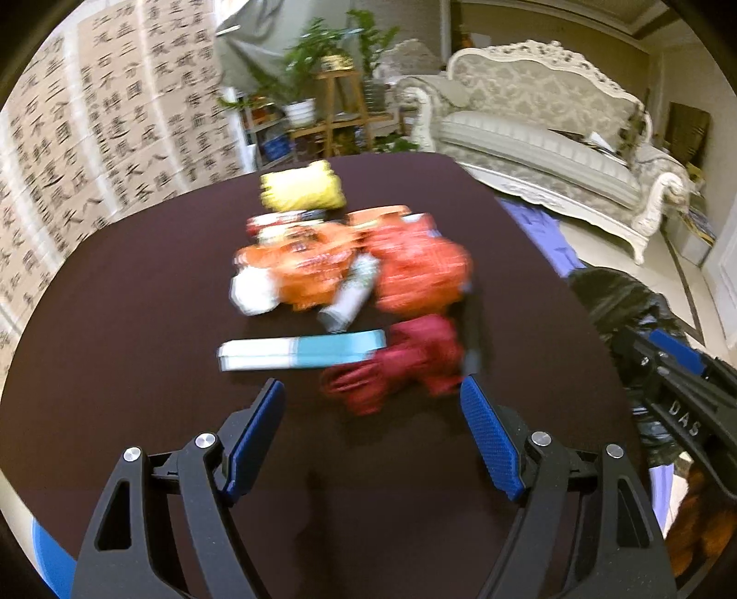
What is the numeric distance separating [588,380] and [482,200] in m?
0.226

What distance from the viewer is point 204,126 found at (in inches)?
31.62

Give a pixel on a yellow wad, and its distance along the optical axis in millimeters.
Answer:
(301, 189), 239 millimeters

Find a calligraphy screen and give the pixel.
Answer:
[91,138]

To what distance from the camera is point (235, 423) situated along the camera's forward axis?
0.258ft

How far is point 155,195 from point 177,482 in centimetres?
116.2

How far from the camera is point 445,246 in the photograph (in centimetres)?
16.3

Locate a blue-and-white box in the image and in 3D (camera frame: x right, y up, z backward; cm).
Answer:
(299,354), at (-4.2, -2.5, -15.8)

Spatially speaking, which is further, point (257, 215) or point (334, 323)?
point (257, 215)

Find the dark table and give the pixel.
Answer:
(138,300)

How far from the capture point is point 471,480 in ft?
0.374

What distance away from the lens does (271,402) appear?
9.6cm

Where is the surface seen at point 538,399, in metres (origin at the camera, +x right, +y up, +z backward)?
(0.096, -0.051, -0.138)

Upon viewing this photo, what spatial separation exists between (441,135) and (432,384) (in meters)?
1.721

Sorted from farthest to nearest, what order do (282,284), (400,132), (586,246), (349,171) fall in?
(400,132) → (586,246) → (349,171) → (282,284)

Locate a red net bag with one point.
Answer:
(418,271)

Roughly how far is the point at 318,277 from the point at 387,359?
2.42 inches

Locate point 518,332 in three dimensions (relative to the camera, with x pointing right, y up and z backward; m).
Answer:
(0.096, -0.015, -0.169)

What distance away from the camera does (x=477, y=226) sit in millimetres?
252

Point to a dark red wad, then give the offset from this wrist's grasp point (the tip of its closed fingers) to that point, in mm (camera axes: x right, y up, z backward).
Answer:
[400,364], offset (14, 9, -6)

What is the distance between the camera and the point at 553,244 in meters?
1.199

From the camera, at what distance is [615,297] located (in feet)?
0.998

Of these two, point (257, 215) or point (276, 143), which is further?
point (276, 143)
